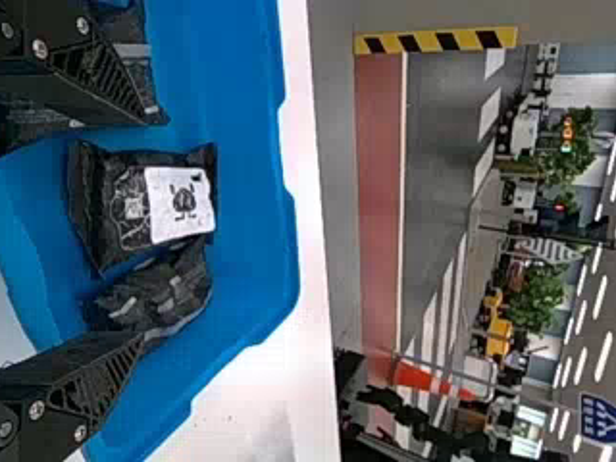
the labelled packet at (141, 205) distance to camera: 0.9 feet
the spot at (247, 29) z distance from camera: 1.1 feet
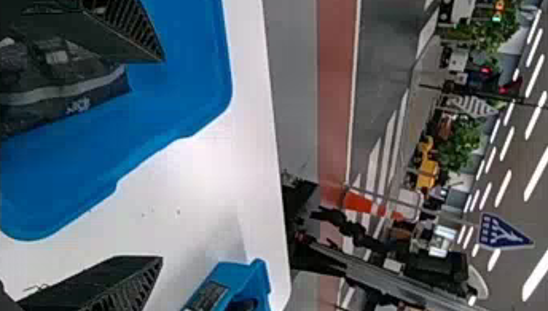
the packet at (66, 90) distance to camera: 0.8 feet
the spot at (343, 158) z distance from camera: 12.9 feet
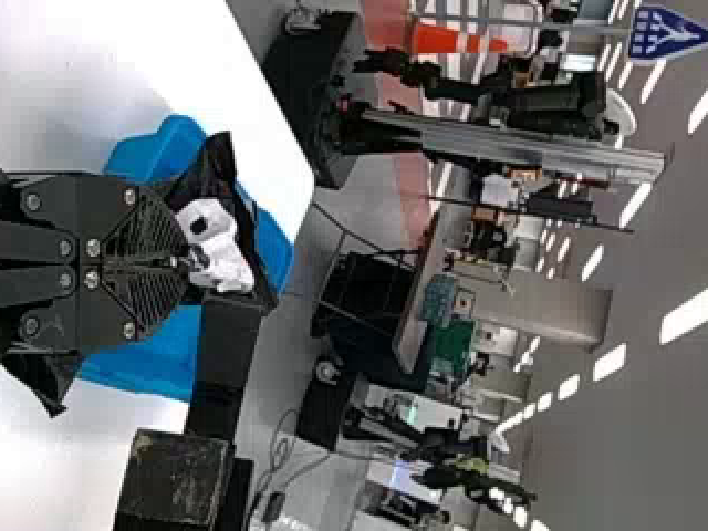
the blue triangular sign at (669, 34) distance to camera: 10.1 feet
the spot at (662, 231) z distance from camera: 17.2 feet
